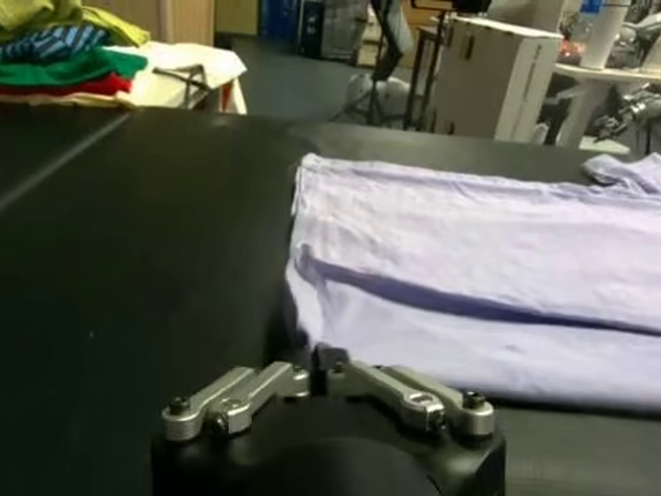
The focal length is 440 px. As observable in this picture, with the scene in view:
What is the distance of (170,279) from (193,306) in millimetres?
33

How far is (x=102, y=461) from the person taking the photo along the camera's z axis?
0.172m

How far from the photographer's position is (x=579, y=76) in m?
1.311

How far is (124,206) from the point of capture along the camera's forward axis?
36.0cm

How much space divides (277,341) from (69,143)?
37.4cm

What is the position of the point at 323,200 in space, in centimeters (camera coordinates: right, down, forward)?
(-0.7, -4.3, 39.9)

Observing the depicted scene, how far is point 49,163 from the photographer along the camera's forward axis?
41.6 cm

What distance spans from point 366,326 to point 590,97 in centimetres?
153.0

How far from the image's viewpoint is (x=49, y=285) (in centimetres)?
26.2

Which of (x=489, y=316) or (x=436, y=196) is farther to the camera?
(x=436, y=196)

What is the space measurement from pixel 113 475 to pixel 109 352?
7.2cm

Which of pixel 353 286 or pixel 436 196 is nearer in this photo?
pixel 353 286

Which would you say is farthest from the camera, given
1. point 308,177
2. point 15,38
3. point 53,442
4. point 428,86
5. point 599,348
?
point 428,86

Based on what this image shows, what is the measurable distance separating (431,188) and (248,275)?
236mm

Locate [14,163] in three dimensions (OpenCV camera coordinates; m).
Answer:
(-0.310, -0.082, 0.407)

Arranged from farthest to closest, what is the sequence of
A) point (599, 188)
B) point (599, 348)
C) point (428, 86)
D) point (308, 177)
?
point (428, 86)
point (599, 188)
point (308, 177)
point (599, 348)

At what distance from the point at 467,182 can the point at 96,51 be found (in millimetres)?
509

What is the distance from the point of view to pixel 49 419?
18.4 centimetres

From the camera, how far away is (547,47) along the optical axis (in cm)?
121.5

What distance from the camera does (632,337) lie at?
11.25 inches

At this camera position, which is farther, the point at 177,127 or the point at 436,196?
the point at 177,127

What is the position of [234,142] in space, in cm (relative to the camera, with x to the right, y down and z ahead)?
(-11.4, -12.5, 51.6)

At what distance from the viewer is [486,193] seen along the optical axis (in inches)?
18.13
